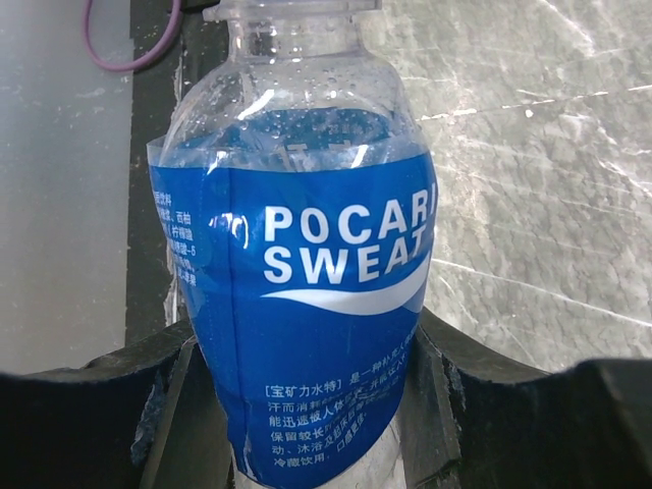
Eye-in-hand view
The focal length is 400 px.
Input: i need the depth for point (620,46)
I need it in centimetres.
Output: approximately 32.4 centimetres
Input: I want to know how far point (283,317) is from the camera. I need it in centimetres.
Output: approximately 6.7 centimetres
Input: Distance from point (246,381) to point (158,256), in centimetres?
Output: approximately 33.5 centimetres
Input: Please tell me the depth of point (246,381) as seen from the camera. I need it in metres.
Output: approximately 0.074 metres
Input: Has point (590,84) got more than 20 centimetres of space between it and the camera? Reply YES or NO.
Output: YES
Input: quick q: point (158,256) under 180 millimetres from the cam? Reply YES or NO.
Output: NO
